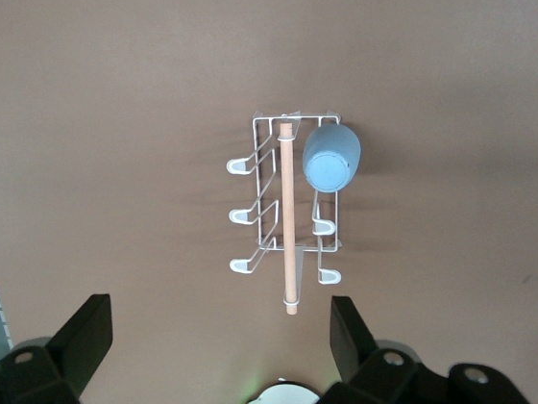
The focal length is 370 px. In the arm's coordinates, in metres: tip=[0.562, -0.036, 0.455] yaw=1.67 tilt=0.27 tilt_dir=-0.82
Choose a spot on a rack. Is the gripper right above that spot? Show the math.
Rack: pixel (323, 228)
Where the gripper would land: (287, 170)
Gap right in the image ≈ 0.044 m
Gap up in the image ≈ -0.078 m
Image right, in the arm's axes = (cos(yaw), sin(yaw)) = (cos(1.67), sin(1.67)) = (-0.099, 0.995)
Image up, in the arm's axes = (-sin(yaw), cos(yaw)) = (-0.995, -0.099)
Move = gap right × image right + gap up × image up = 0.044 × (-0.099, 0.995) + (-0.078) × (-0.995, -0.099) = (0.073, 0.052) m
Goal = tip + move = (0.562, -0.036) + (0.073, 0.052) = (0.635, 0.016) m
Length of the move = √(0.073² + 0.052²) = 0.090 m
Lined up (within 0.02 m)? 0.090 ≥ 0.02, so no
